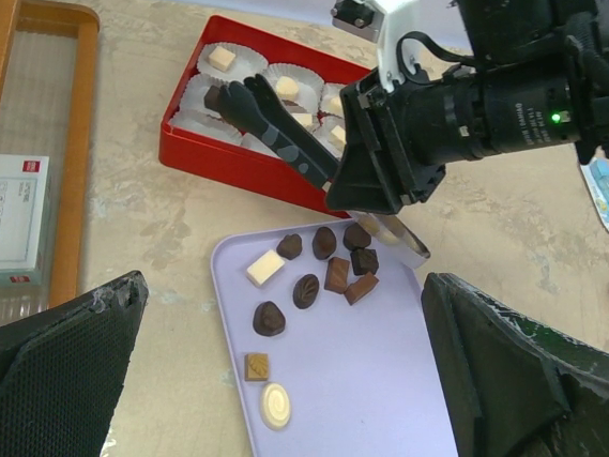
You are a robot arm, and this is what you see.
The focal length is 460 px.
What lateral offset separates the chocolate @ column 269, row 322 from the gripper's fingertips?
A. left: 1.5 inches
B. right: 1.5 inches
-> A
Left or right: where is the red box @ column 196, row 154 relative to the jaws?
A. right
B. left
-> B
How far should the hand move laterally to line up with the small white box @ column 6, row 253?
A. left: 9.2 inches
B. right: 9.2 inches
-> A
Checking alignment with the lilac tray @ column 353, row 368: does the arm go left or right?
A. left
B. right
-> B
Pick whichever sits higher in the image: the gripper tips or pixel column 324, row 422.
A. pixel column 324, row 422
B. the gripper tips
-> B
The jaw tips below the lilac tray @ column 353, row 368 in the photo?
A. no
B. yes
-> A
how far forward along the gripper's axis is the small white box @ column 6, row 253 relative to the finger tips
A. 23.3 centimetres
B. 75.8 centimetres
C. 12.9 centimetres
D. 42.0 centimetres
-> C
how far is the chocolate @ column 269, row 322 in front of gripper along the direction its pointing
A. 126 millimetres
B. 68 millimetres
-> A
